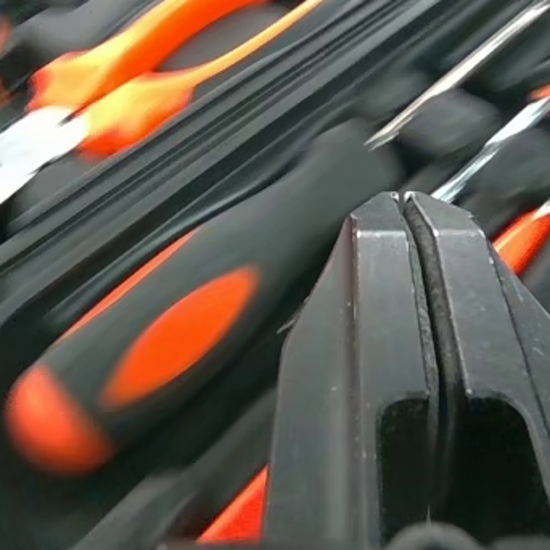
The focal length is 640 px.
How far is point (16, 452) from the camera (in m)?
0.11
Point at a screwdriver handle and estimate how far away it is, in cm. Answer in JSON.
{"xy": [145, 349], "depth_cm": 11.5}
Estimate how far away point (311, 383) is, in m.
0.06
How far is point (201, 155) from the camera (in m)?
0.15
